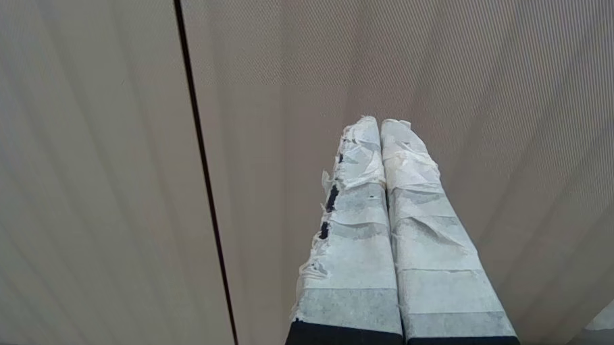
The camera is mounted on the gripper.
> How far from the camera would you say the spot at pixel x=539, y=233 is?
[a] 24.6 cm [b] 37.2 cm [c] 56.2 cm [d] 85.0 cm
[b] 37.2 cm
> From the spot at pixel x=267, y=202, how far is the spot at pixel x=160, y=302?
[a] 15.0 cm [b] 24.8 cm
[b] 24.8 cm
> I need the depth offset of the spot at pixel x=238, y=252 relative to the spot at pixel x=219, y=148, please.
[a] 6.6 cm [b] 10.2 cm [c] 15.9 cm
[b] 10.2 cm
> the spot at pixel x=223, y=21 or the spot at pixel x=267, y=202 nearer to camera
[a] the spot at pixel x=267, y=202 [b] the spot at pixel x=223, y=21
[b] the spot at pixel x=223, y=21
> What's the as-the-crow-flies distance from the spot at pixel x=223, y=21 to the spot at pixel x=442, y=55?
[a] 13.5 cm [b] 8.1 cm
[a] 13.5 cm
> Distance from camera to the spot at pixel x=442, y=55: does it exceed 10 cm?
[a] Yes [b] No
[a] Yes
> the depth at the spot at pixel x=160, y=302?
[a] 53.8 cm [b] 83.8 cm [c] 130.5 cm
[a] 53.8 cm
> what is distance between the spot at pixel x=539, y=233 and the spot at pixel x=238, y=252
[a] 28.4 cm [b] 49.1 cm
[a] 28.4 cm
